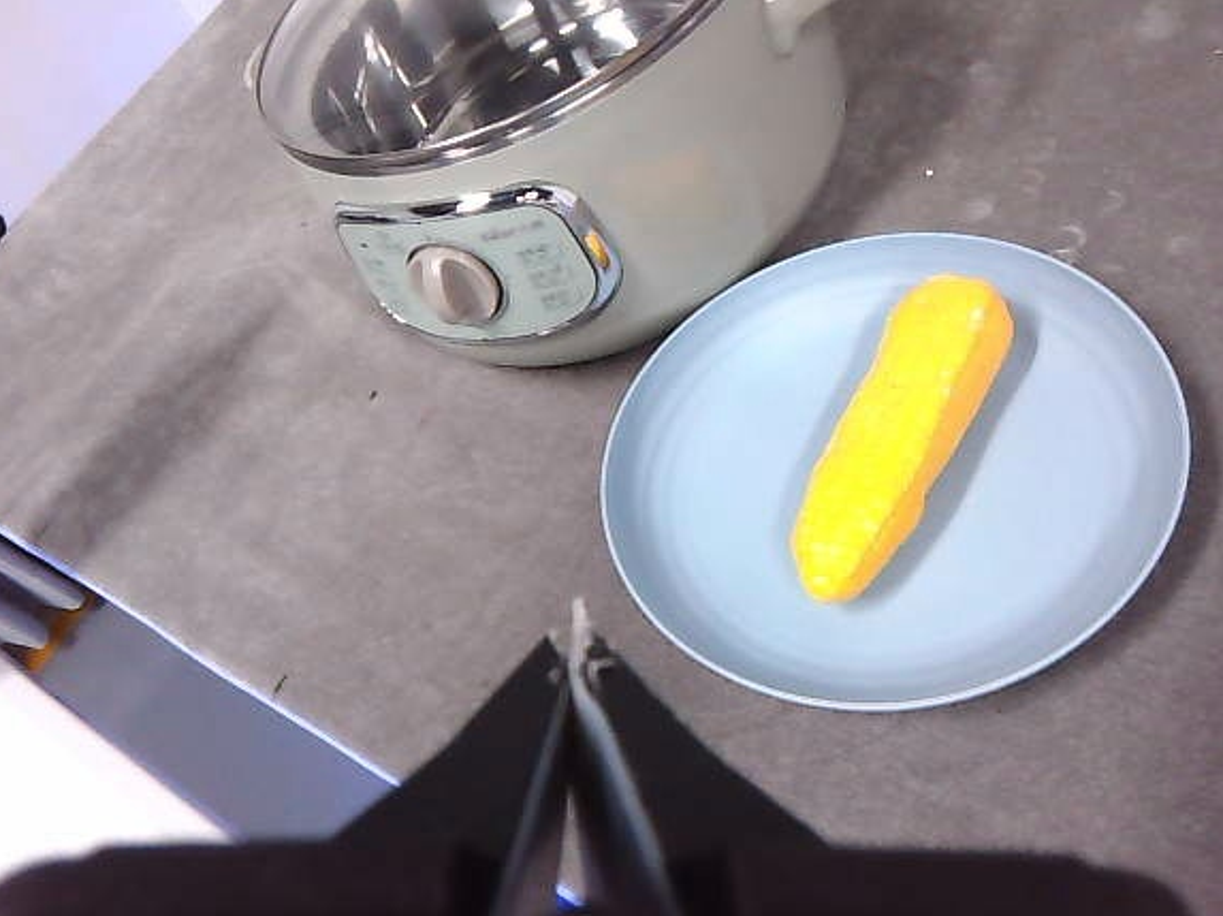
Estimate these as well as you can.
Taking the camera as the origin, where is the lid? Express it as x, y, z in cm along x right, y up, z forward.

[-8.9, 20.3, 48.6]

Relative to the camera, where is the yellow corn? Axes are x right, y up, z forward; units are cm.

[13.1, 4.8, 33.9]

What would the coordinates of the knob be in the camera's reference frame (x right, y up, z forward), in cm?

[-4.9, 7.7, 38.0]

